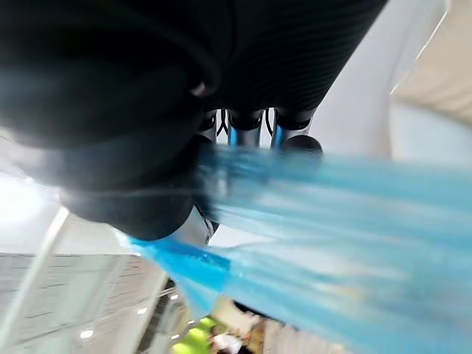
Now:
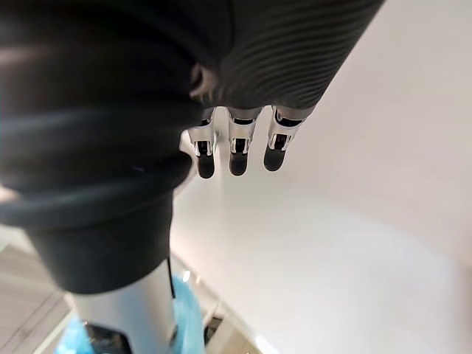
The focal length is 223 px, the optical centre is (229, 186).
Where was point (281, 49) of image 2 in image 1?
on the gripper
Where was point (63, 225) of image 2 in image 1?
on the gripper
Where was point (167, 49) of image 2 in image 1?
on the gripper
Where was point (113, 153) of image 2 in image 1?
on the gripper
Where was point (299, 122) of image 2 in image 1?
on the gripper
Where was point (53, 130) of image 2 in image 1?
on the gripper
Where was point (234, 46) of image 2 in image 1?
on the gripper
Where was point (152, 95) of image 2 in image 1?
on the gripper
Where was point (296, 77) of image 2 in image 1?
on the gripper
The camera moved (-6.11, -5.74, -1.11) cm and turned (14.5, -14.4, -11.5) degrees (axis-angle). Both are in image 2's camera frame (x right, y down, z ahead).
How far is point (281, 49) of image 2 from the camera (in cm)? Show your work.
In image 1: it moves with the camera, so can't triangulate
Estimated depth: about 4.8 cm
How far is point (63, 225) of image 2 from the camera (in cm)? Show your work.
In image 1: it moves with the camera, so can't triangulate
Estimated depth: about 5.2 cm
